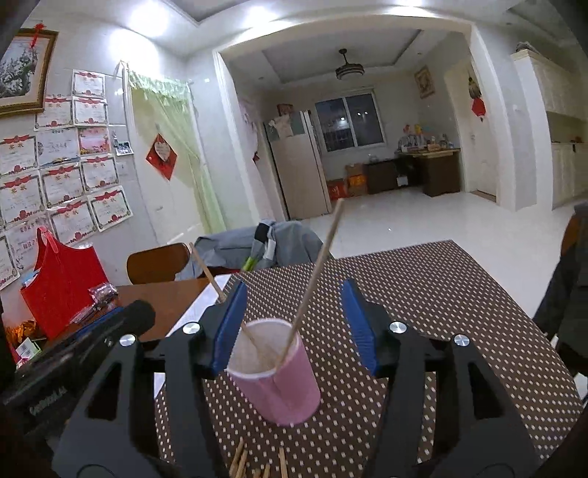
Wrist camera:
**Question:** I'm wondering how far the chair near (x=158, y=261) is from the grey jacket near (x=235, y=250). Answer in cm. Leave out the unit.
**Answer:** 44.0

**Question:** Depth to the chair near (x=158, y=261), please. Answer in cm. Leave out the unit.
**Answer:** 88.7

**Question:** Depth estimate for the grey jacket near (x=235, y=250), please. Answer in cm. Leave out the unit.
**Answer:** 75.5

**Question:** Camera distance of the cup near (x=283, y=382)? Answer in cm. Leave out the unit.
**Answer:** 17.1

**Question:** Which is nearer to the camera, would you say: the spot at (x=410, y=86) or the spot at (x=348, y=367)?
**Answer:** spot at (x=348, y=367)

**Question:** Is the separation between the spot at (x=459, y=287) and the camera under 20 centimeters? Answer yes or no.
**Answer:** no

